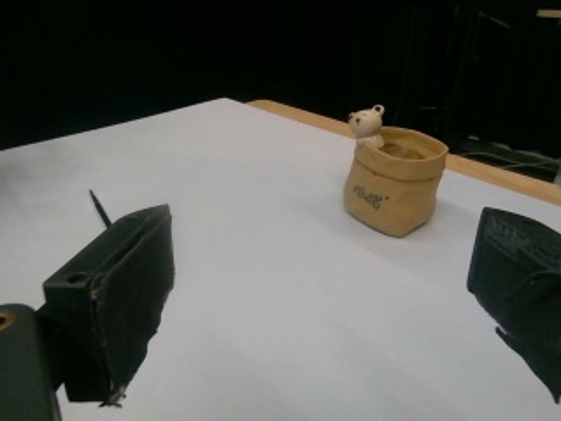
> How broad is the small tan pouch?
My estimate is 7.6 cm.
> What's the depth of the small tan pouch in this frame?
Roughly 31.7 cm.
